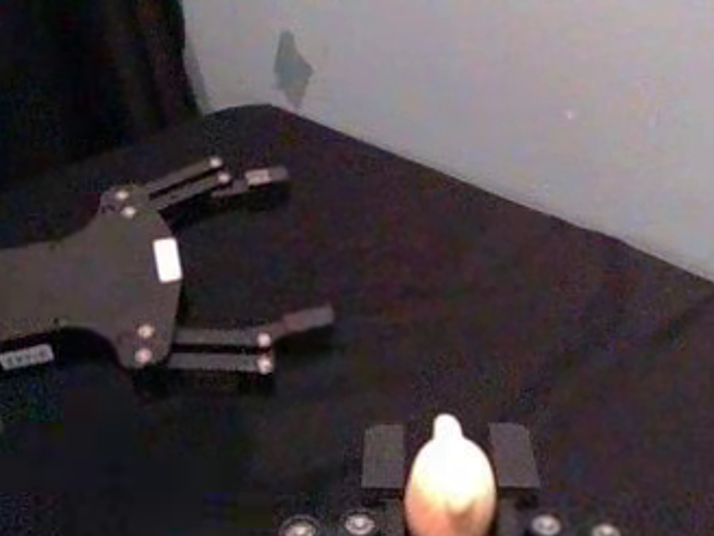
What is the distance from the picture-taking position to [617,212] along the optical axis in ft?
1.720

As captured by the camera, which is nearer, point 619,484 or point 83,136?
point 619,484

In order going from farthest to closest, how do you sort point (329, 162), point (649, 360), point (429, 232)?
point (329, 162) > point (429, 232) > point (649, 360)

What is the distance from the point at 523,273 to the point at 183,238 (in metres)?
0.259

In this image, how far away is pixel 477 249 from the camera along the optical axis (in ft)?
1.795

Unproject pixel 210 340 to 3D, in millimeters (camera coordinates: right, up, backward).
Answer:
(-52, -25, -312)

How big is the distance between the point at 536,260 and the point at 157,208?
259 mm

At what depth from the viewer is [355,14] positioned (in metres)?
0.657

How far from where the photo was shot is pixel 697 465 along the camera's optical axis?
37.3cm

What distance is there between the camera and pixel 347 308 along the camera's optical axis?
524 millimetres

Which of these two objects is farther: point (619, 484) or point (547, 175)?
point (547, 175)

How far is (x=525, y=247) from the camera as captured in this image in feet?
1.769

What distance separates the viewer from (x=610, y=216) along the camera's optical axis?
530mm

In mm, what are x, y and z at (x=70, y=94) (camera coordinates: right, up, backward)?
(-306, 187, -923)

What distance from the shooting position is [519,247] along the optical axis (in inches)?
21.28

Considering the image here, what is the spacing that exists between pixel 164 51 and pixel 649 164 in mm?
603

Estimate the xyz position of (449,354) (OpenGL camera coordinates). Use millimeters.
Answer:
(50, -45, -467)

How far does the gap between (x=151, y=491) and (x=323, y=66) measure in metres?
0.424

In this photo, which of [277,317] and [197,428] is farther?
[277,317]

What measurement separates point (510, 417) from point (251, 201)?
6.41 inches

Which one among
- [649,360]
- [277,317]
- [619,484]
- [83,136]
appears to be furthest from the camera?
[83,136]

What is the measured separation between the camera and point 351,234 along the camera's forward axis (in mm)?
595

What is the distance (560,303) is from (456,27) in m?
0.208
